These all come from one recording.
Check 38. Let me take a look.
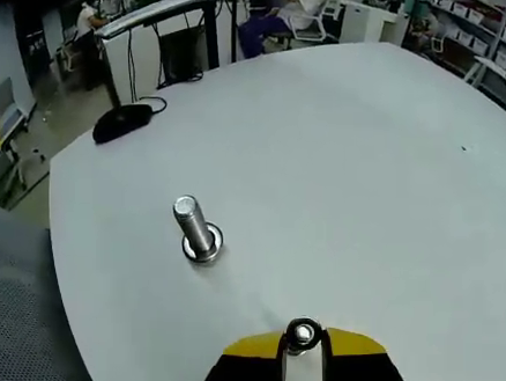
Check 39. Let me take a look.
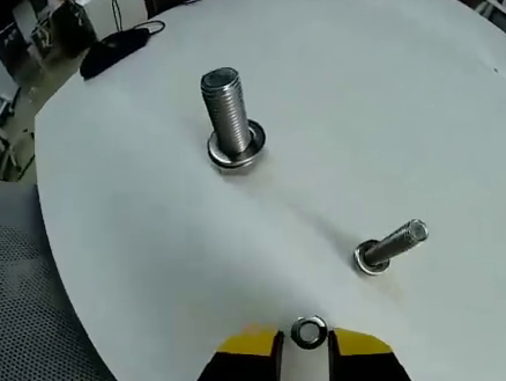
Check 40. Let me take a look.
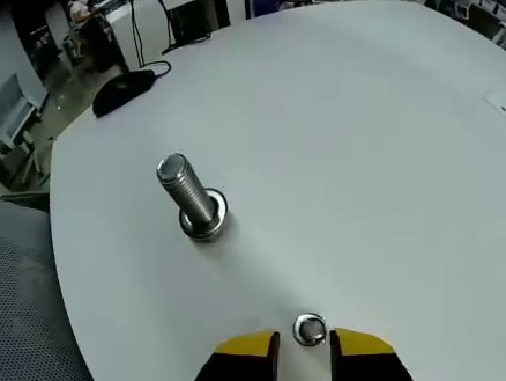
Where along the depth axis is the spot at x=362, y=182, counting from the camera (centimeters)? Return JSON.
{"estimate_cm": 17.5}
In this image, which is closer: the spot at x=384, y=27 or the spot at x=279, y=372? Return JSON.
{"estimate": "spot at x=279, y=372"}
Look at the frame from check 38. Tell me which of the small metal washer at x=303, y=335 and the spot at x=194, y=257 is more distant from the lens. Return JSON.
{"estimate": "spot at x=194, y=257"}
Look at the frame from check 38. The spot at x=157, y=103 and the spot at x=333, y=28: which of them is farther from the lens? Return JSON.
{"estimate": "spot at x=333, y=28"}
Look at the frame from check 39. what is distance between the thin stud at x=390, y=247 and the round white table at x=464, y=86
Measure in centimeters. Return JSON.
{"estimate_cm": 26.0}
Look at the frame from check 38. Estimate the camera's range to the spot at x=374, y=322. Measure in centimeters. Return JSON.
{"estimate_cm": 15.6}
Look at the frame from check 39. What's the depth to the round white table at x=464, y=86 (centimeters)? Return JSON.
{"estimate_cm": 18.8}
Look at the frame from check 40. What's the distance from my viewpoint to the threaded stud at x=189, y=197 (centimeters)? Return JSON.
{"estimate_cm": 13.7}
